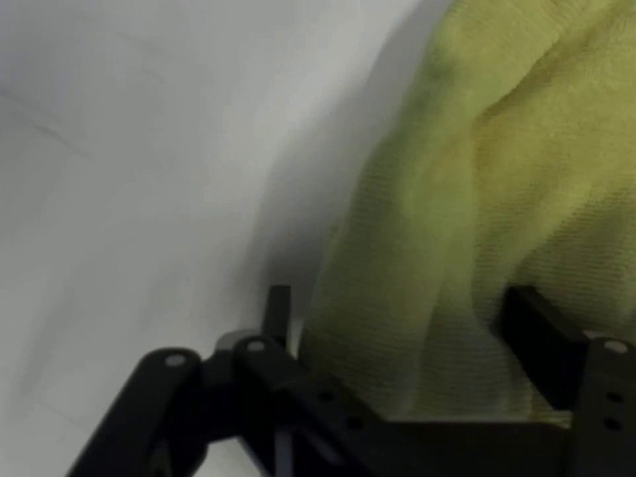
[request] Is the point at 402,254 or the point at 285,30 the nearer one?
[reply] The point at 402,254.
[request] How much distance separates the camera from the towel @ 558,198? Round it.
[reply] 0.15m.
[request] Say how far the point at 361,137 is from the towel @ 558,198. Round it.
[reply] 0.06m.
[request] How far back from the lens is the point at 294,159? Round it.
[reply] 0.17m.
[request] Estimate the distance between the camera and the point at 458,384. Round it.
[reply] 0.15m.
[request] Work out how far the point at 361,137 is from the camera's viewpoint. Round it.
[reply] 0.17m.
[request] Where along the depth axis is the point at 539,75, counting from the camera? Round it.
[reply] 0.14m.
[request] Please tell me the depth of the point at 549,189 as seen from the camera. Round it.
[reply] 0.15m.
